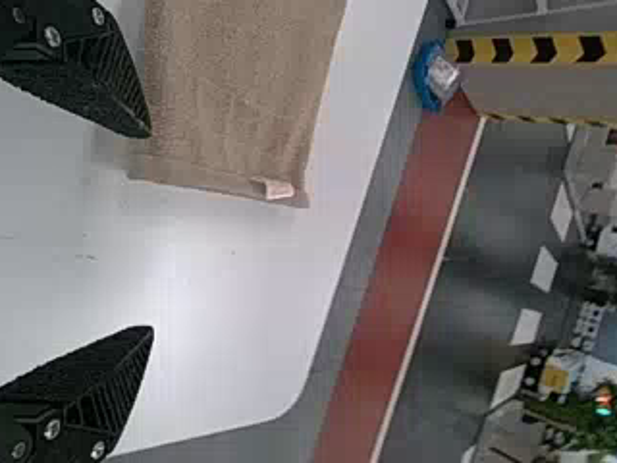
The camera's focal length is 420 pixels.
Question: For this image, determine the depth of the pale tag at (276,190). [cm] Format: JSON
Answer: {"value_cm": 33.6}

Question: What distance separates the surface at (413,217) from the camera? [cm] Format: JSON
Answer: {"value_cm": 246.6}

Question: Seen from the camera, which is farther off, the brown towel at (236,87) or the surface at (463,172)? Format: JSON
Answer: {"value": "surface at (463,172)"}

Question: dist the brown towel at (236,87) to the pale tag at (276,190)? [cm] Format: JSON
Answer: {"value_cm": 8.4}

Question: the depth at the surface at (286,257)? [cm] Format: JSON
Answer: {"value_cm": 38.3}

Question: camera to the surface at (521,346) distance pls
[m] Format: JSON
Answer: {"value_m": 6.667}

